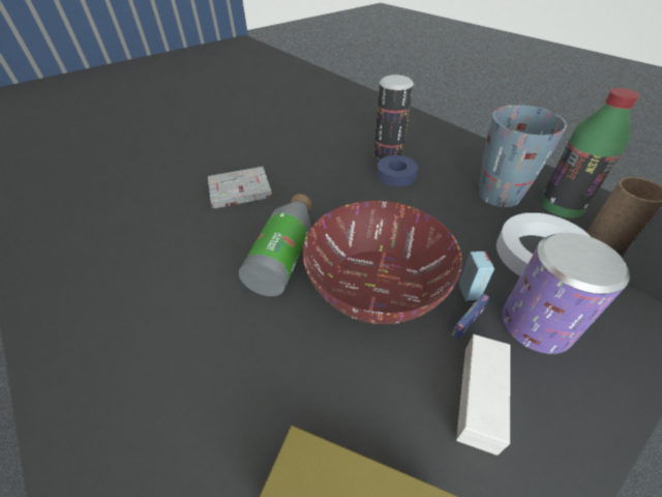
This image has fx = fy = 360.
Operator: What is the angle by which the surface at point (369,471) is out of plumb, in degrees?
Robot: 90 deg
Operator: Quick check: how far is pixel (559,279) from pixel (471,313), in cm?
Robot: 9.7 centimetres
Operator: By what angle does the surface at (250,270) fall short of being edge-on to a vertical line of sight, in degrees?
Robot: 0 deg
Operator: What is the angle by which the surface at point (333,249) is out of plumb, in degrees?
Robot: 34 deg
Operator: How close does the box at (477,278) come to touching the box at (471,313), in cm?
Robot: 0.8 centimetres
